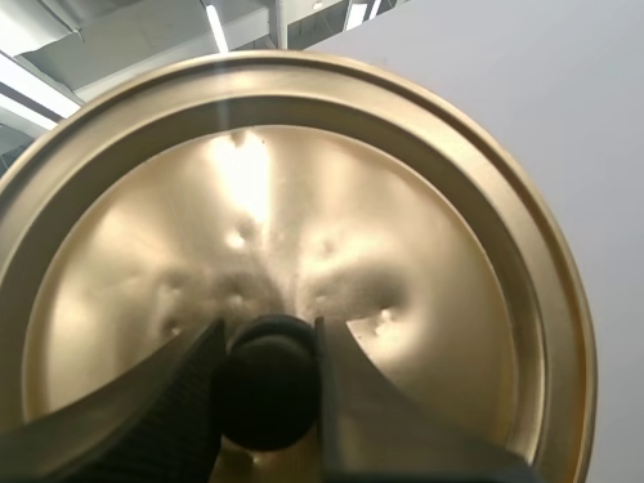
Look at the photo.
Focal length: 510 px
From the lens, pixel (593, 13) is about 12.3in away.
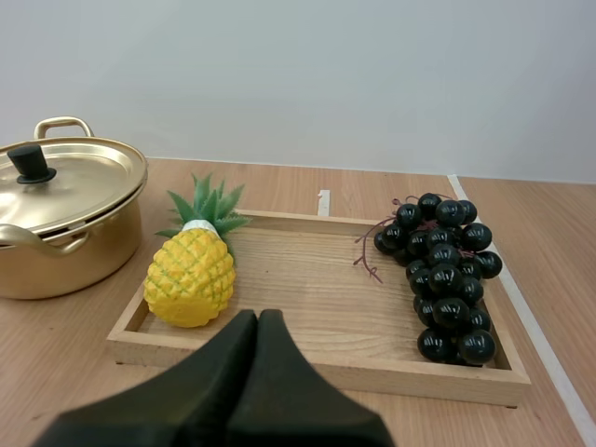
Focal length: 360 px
From the lens, pixel (18, 336) is about 10.2in away.
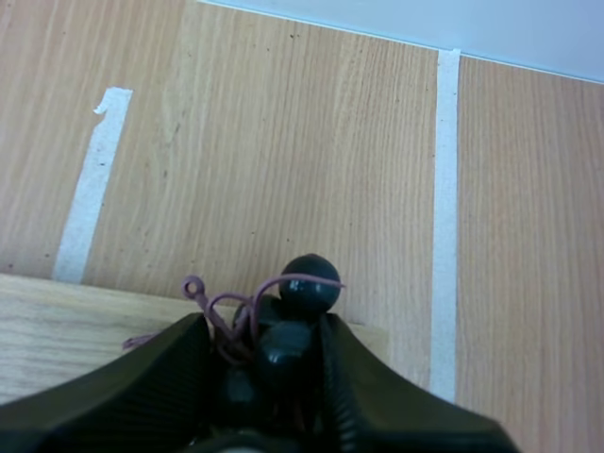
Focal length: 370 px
From the lens, pixel (49, 308) is about 5.5in away.
